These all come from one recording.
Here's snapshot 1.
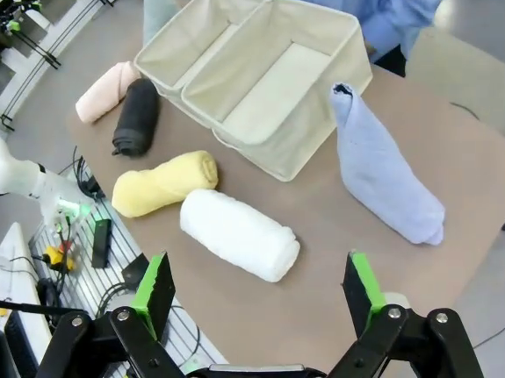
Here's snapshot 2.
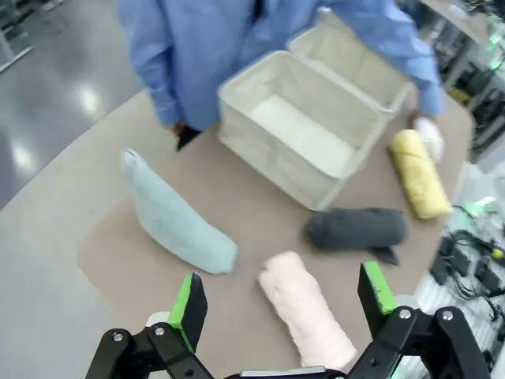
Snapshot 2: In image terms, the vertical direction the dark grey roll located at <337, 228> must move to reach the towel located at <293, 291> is down.
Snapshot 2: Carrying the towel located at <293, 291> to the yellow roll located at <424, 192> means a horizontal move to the right in the frame.
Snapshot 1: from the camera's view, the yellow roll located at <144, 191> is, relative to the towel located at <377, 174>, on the left.
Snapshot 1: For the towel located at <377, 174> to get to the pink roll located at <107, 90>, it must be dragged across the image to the left.
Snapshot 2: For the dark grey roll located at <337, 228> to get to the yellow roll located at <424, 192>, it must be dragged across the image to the right.
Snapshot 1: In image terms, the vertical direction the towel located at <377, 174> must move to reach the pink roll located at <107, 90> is up.
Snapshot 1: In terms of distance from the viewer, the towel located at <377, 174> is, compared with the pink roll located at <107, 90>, closer.
